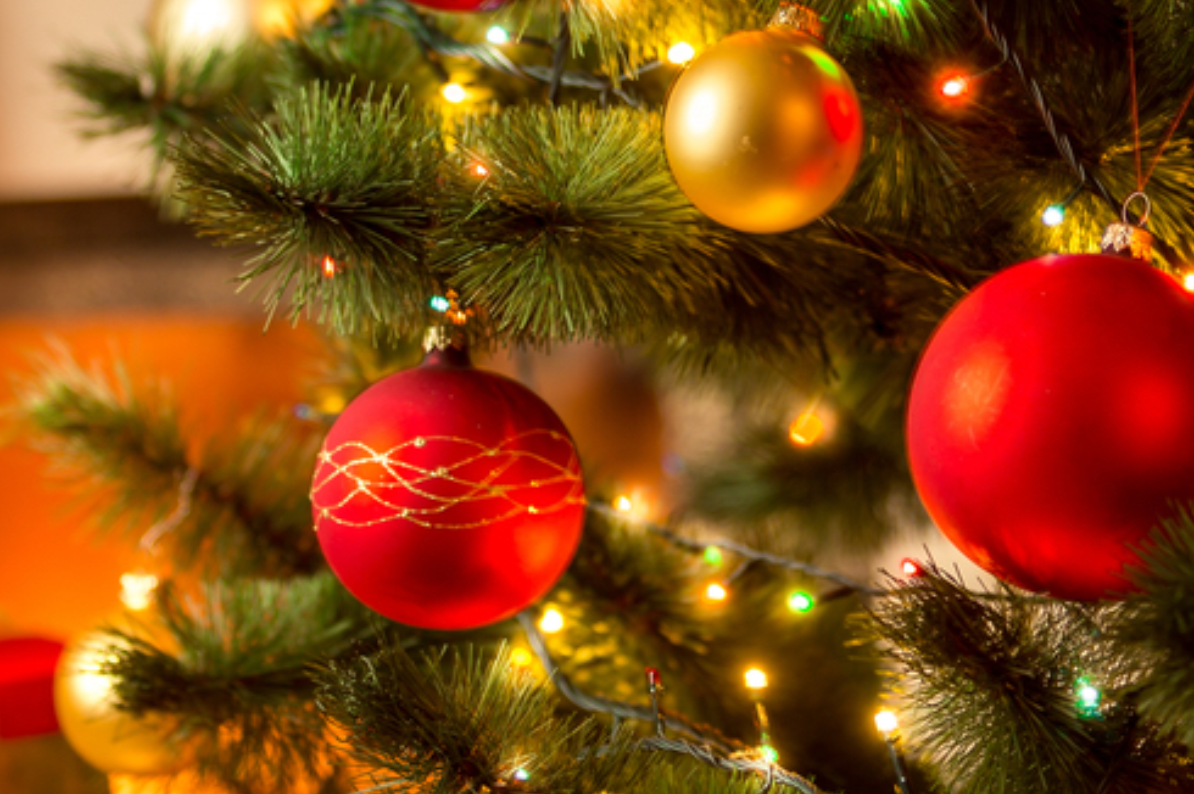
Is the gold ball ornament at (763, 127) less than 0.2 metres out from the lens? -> No
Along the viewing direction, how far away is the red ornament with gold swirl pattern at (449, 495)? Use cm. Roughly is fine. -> Approximately 55 centimetres.
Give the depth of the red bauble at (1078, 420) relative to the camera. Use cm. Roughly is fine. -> The camera is 48 centimetres from the red bauble at (1078, 420).
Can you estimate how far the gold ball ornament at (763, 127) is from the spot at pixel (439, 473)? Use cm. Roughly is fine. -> ~12 centimetres
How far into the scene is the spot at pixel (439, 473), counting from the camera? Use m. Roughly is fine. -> 0.56 metres from the camera.
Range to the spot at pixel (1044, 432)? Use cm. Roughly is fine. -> 48 centimetres or so.
